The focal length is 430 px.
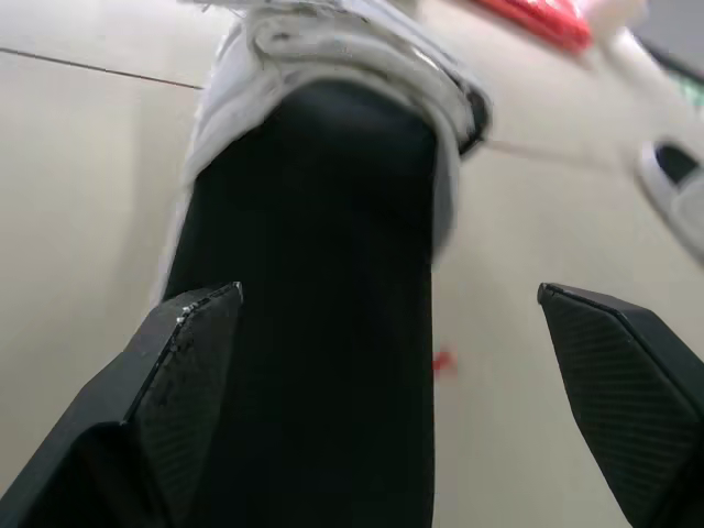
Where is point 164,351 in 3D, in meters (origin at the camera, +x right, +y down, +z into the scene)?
(-0.029, 0.013, 0.066)

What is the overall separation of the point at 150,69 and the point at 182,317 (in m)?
0.151

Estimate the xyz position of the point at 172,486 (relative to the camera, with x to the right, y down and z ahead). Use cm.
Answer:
(-2.7, 3.3, 6.3)

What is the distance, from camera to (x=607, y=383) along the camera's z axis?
0.236 feet

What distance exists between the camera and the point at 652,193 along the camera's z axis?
1.171ft

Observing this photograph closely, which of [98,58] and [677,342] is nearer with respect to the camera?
[677,342]

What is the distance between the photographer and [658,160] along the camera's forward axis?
14.38 inches

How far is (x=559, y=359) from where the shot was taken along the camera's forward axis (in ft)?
0.300

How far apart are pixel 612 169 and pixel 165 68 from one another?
0.353 meters

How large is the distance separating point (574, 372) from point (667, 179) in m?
0.360

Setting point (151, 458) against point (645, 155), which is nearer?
point (151, 458)

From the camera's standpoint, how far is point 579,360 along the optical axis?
8.1cm

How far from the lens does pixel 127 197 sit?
14.4 cm

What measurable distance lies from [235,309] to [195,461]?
35mm

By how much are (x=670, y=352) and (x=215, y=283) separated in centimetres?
9.9

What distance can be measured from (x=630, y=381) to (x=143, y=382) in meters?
0.073

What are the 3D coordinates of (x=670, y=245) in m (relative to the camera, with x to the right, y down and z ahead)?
(0.251, -0.015, 0.337)

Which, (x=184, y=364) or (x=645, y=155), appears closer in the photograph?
(x=184, y=364)

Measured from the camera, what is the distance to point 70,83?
0.164 metres

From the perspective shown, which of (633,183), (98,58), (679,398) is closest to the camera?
(679,398)

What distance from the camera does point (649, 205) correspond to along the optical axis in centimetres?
36.0

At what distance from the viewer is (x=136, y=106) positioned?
0.557 ft

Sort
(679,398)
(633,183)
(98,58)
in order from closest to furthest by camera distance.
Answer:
(679,398)
(98,58)
(633,183)
